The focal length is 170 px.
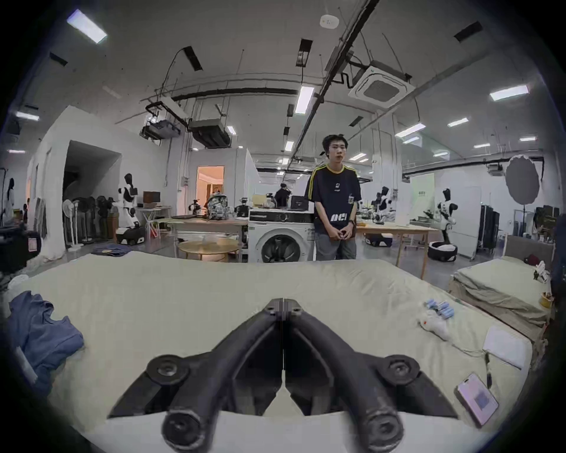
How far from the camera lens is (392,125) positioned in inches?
205.62

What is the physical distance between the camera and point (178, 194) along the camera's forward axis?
17.228 feet

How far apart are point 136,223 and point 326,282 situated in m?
3.945

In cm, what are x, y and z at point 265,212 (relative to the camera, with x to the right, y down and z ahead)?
(-14.5, -12.1, 139.7)

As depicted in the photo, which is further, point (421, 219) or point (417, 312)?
point (421, 219)

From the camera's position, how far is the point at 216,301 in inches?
20.09

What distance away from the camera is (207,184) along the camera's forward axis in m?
6.296

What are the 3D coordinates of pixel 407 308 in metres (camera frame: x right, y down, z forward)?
(0.442, 0.290, 0.439)

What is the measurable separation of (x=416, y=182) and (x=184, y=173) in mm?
7972

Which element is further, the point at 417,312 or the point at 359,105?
the point at 359,105

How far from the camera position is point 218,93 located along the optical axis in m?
3.034

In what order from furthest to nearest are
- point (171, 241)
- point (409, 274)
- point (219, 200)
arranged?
point (171, 241) → point (219, 200) → point (409, 274)

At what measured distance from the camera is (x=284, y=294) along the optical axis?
601 millimetres

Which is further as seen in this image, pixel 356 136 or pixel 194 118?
pixel 356 136

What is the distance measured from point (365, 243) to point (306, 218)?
3.963 meters

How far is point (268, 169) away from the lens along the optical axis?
8.150 m

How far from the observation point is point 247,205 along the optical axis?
9.096 ft

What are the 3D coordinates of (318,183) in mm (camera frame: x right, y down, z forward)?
(294, -356, 1328)

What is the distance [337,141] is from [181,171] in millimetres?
5949

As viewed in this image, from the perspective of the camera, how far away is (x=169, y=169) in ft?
16.343

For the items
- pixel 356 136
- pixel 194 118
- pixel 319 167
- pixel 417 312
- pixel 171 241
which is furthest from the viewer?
pixel 356 136

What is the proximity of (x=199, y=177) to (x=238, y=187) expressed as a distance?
6.058 ft

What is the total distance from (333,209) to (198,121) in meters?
5.317
